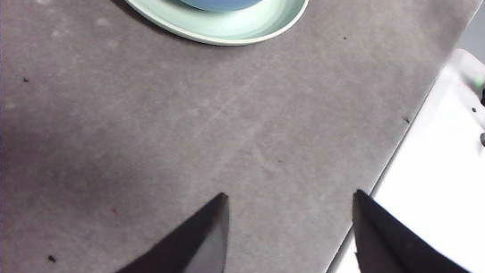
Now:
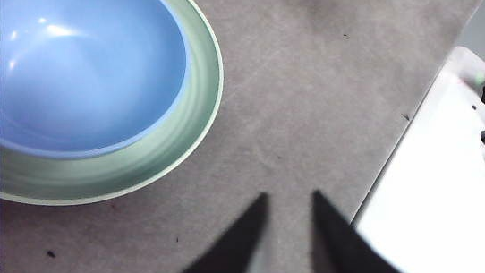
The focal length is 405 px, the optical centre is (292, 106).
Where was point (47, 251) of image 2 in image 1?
[48, 257]
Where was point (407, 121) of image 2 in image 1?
[407, 124]
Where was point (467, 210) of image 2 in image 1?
[468, 213]
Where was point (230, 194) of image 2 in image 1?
[230, 198]
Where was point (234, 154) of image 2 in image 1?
[235, 158]
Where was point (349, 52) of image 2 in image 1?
[349, 55]
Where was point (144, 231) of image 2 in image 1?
[145, 235]
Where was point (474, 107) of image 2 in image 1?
[474, 110]
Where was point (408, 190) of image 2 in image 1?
[408, 193]
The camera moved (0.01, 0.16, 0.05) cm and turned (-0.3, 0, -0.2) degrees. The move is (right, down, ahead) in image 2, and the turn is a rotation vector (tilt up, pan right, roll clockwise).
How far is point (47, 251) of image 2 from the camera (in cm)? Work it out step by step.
Match in image 1: (48, 257)
Lens distortion: small
Corrected for the turn = (48, 257) rotated by (0.3, 0, 0.2) degrees = (48, 254)
Disparity in y = 254 - 251 = 3 px, too small to triangulate
Estimated depth ≈ 24.6 cm
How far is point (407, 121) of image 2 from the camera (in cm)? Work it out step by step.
Match in image 1: (407, 124)
Lens distortion: small
Corrected for the turn = (407, 124) rotated by (0.3, 0, 0.2) degrees = (407, 122)
Disparity in y = 122 - 121 = 1 px, too small to triangulate
Estimated depth ≈ 41.5 cm
